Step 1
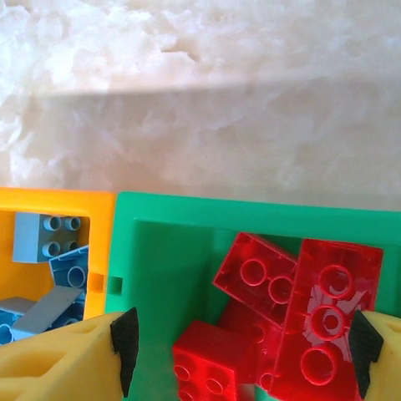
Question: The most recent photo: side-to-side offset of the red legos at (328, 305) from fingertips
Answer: Approximately 3.4 centimetres to the right.

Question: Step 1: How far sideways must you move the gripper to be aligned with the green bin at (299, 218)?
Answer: Looks like 1.8 centimetres to the right.

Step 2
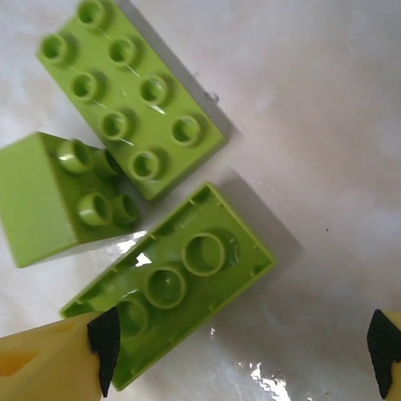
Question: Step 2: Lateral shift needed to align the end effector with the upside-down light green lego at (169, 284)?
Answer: 2.3 centimetres to the left.

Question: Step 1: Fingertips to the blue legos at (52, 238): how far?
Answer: Looks like 15.9 centimetres.

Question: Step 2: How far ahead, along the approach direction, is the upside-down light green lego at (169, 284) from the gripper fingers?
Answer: About 1.4 centimetres along the axis.

